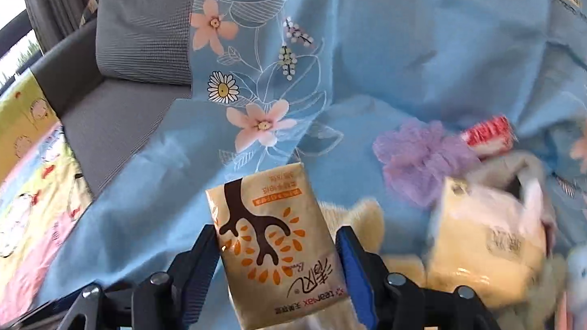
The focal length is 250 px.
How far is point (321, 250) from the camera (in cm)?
10.2
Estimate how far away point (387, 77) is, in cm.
27.8
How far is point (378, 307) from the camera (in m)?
0.064
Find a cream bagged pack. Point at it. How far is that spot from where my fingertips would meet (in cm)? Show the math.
Where the fingertips would meet: at (282, 236), depth ≈ 12.9 cm
Cream bagged pack: at (278, 249), depth ≈ 10.3 cm
Forward = object depth - fingertip depth = 10.3 - 12.9 = -2.6 cm
Right of the fingertips ≈ -0.2 cm
Down from the fingertips ≈ -0.2 cm
Distance = √(forward² + right² + down²) = √((-2.6)² + (-0.2)² + (-0.2)²) = 2.6 cm
